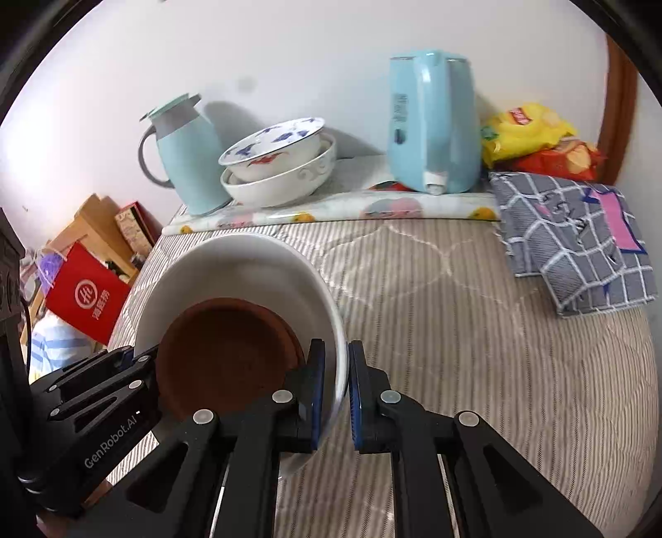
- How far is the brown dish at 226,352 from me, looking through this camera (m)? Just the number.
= 0.115
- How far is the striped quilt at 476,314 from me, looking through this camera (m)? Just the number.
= 0.232
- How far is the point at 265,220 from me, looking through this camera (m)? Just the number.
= 0.364
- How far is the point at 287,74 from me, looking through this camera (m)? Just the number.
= 0.327
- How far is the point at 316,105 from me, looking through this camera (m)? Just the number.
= 0.376
